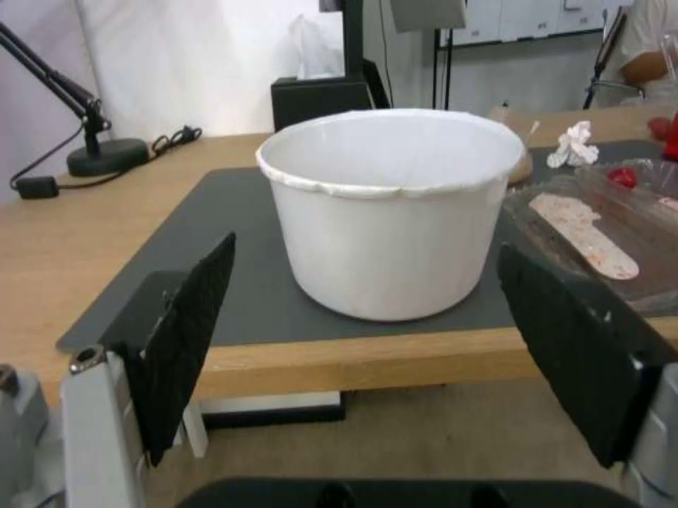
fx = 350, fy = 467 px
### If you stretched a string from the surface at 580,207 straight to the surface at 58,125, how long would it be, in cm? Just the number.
105.2

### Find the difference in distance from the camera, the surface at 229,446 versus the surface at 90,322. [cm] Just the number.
85.5

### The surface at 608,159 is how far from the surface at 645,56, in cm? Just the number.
158.2

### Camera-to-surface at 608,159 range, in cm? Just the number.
55.4

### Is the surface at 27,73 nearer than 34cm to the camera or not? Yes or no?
No

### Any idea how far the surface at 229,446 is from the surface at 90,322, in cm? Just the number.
97.7

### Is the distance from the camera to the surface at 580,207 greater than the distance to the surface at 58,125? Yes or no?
No

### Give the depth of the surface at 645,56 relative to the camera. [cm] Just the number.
162.0

